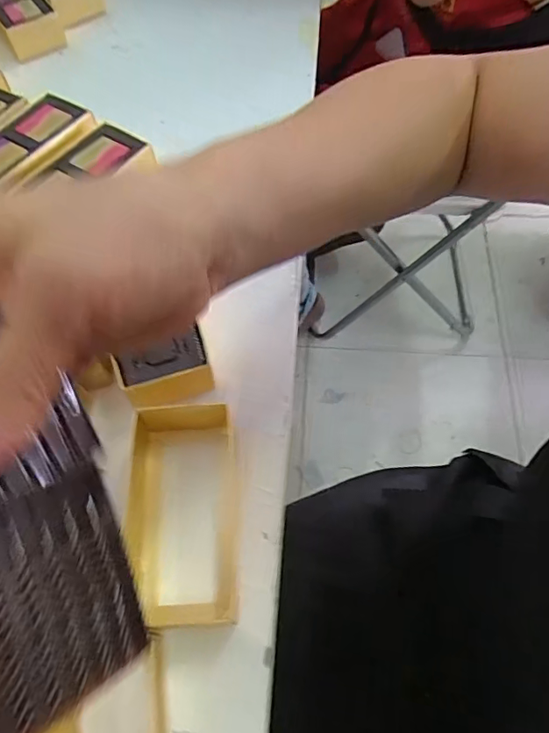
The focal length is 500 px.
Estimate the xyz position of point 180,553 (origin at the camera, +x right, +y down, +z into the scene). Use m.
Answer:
(-0.053, 0.105, 0.272)

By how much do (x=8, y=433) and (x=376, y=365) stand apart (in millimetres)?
1084

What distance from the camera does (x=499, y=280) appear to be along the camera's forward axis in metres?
1.262

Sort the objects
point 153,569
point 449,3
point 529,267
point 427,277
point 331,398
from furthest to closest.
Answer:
point 529,267 > point 331,398 > point 427,277 > point 449,3 > point 153,569

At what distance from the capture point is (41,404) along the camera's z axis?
0.128 meters

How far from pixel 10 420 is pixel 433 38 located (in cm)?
76.2

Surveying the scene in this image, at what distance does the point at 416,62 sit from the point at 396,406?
2.950 feet

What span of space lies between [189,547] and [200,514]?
0.061 feet

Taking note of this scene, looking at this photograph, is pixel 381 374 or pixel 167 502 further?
pixel 381 374

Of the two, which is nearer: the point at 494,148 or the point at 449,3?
the point at 494,148

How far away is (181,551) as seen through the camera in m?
0.273

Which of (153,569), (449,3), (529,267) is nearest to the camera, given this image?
(153,569)

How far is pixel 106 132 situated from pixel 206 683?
0.404m

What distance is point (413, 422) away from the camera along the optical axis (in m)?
1.092

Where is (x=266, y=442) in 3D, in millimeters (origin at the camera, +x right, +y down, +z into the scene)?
(-5, 47, 303)

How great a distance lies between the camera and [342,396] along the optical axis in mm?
1119

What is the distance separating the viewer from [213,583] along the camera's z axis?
0.265m

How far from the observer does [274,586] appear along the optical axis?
266 millimetres

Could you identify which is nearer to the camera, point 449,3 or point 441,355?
point 449,3

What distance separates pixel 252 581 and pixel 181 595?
0.038 metres

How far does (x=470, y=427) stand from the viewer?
3.507 ft

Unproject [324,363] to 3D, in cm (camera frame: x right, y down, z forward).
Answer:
(11.5, -0.4, 115.7)

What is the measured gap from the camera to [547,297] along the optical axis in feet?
4.355
